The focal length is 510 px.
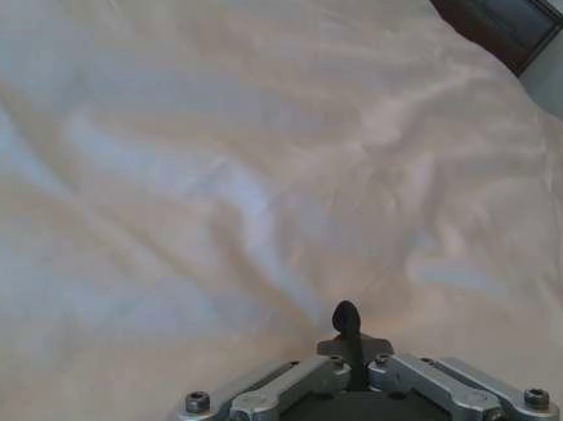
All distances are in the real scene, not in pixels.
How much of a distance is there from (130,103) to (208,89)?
0.189ft

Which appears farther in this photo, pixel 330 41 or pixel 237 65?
pixel 330 41

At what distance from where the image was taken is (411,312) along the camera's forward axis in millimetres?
248

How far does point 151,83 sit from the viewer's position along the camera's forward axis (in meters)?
0.250

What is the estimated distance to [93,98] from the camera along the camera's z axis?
220mm

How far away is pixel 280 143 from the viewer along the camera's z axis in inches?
11.50

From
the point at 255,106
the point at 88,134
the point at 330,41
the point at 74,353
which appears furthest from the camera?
the point at 330,41

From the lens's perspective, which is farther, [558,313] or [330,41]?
[330,41]

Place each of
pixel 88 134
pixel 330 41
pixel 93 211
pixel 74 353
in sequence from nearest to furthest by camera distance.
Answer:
pixel 74 353 → pixel 93 211 → pixel 88 134 → pixel 330 41

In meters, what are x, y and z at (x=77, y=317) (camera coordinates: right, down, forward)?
(-0.060, 0.032, 0.156)

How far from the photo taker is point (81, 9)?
0.242m

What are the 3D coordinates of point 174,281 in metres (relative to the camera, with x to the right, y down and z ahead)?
(-0.038, 0.025, 0.184)

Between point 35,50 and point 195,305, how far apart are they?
121 millimetres

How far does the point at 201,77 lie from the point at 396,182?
14.5cm

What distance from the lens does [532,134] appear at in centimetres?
78.0

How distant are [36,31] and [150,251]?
10.5 centimetres

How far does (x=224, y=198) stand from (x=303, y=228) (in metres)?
0.042

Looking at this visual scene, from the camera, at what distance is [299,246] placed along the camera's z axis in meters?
0.235

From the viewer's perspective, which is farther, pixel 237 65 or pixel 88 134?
pixel 237 65

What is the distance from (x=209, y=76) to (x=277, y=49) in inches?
5.26

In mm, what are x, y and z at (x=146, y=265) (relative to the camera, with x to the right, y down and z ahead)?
(-47, 20, 183)

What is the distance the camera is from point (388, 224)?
294mm

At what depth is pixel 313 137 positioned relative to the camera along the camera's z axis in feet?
1.082
